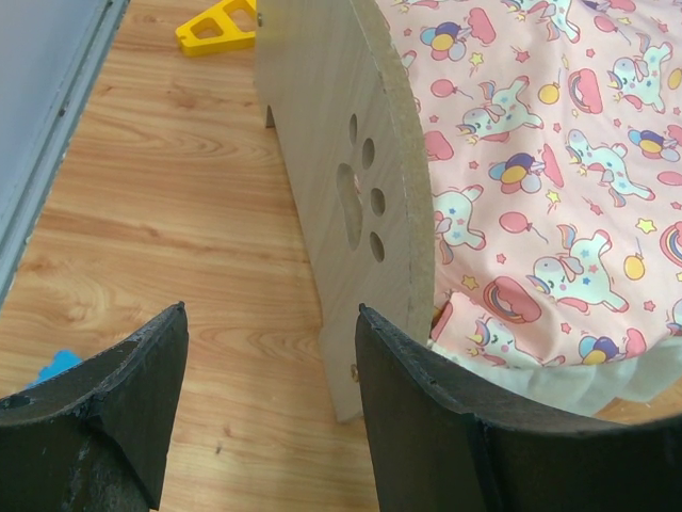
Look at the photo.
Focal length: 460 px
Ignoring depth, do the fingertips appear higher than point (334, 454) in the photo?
yes
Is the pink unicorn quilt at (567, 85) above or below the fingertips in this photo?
above
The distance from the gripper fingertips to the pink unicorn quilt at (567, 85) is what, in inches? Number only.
12.0
